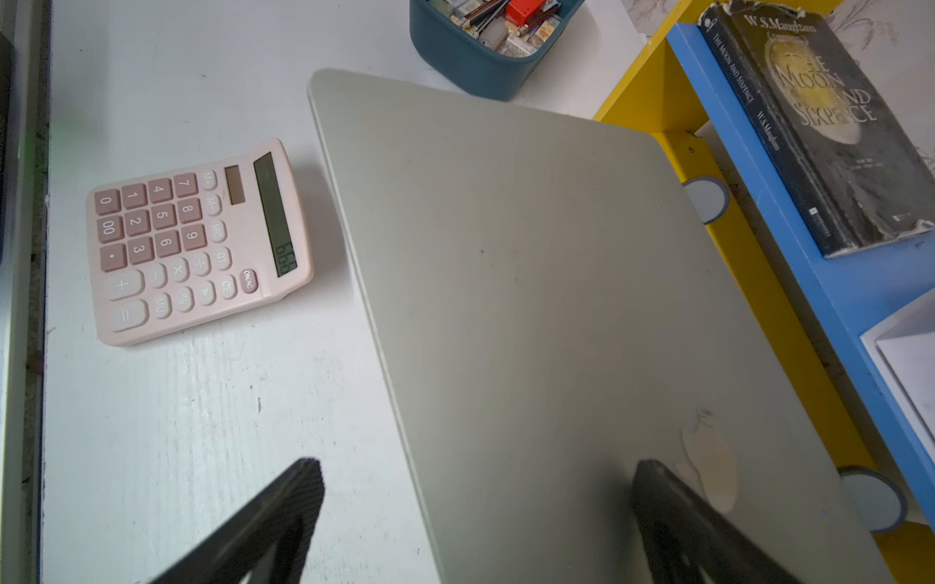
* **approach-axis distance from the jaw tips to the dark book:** 0.199 m
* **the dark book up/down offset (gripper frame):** 0.050 m up
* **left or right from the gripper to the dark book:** right
